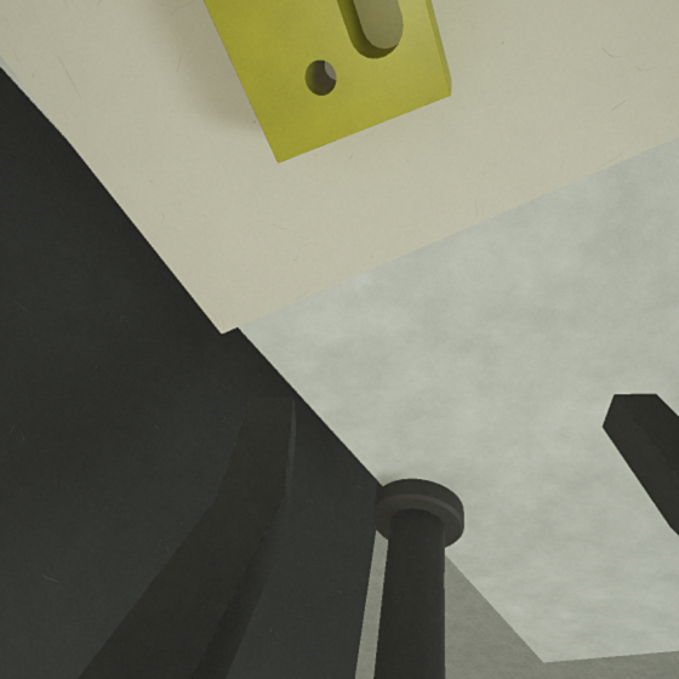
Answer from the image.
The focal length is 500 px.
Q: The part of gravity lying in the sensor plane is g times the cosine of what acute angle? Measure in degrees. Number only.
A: 53
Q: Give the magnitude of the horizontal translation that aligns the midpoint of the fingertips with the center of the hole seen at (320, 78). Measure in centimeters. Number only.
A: 7.6
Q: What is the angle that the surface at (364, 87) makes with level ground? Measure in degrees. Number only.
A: 0
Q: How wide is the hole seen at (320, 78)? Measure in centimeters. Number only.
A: 1.6
